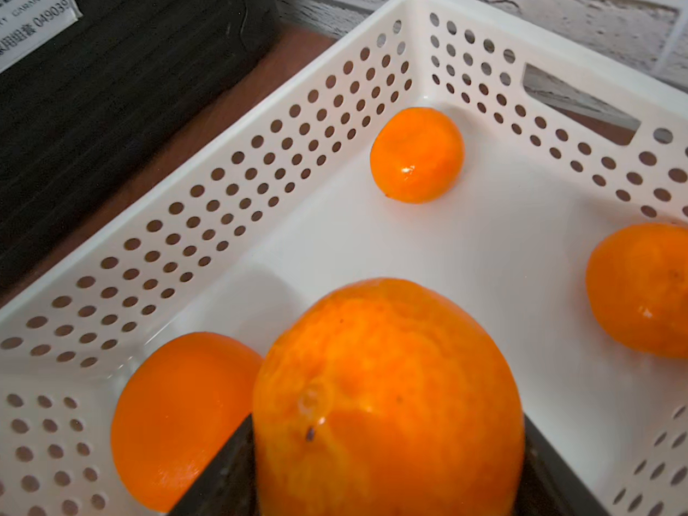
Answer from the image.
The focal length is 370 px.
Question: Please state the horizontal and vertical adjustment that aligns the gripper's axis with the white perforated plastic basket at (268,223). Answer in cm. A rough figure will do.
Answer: left: 9 centimetres, down: 3 centimetres

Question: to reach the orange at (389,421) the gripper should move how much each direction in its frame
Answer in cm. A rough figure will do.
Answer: left: 0 centimetres, up: 3 centimetres, back: 2 centimetres

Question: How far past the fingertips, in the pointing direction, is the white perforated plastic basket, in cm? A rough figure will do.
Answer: 17 centimetres

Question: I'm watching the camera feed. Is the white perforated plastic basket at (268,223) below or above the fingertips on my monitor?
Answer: above

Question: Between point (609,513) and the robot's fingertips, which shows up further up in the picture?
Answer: the robot's fingertips

